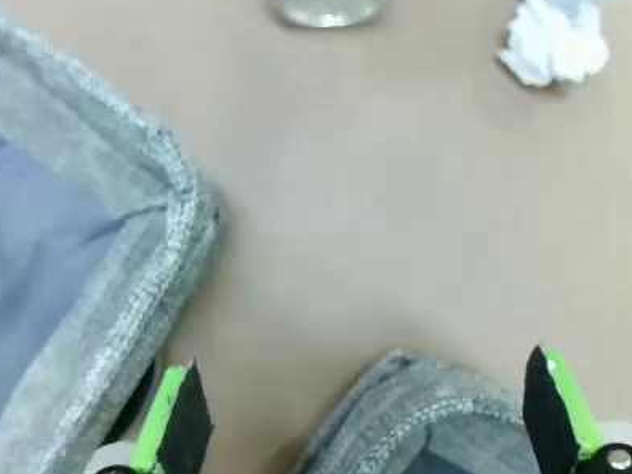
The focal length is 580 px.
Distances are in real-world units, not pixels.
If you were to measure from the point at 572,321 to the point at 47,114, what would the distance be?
0.258m

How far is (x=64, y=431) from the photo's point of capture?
0.160 metres

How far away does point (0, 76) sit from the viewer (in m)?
0.232

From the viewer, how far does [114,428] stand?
22.8cm

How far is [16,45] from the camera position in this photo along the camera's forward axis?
0.169 meters

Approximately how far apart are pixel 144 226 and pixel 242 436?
0.098 metres

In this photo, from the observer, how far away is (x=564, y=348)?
25.8 centimetres

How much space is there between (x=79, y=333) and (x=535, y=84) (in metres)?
0.240

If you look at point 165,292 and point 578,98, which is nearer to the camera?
point 165,292

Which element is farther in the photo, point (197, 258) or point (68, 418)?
point (197, 258)

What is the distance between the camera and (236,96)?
0.255 metres

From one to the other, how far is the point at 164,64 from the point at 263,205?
0.080 meters

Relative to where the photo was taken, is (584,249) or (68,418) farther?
(584,249)

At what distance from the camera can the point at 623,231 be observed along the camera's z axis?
0.876ft

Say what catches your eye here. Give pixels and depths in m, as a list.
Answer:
- grey basket (375, 431): 0.179 m

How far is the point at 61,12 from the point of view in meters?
0.252

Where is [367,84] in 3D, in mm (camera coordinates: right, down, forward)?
(23, -70, 261)

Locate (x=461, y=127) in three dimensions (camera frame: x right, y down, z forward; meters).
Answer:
(0.068, -0.051, 0.264)
